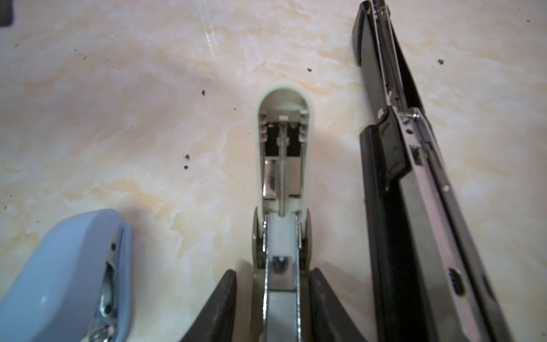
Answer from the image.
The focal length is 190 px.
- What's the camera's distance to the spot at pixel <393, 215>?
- 10.3 centimeters.
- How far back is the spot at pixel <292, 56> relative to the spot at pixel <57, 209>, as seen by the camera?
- 7.0 centimeters.
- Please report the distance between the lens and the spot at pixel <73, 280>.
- 7.7 centimeters.
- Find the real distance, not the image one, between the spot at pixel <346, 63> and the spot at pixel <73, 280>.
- 23.1 centimeters.
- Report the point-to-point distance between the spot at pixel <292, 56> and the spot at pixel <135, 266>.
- 20.2 centimeters.
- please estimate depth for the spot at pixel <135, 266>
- 10.5 centimeters.
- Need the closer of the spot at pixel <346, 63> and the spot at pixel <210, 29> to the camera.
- The spot at pixel <346, 63>.
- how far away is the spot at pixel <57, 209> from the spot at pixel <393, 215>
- 20.2 centimeters.
